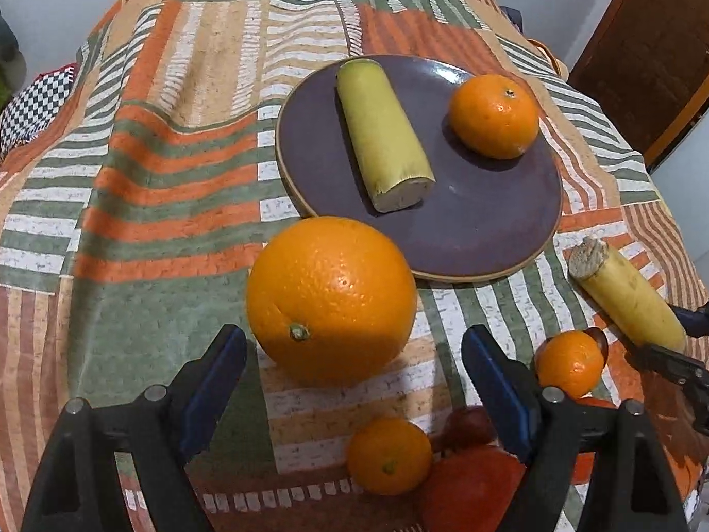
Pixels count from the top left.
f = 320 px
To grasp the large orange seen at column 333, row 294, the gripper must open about 62 mm.
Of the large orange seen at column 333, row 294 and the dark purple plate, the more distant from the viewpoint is the dark purple plate.
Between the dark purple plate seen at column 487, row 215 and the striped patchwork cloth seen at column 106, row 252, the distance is 221 mm.
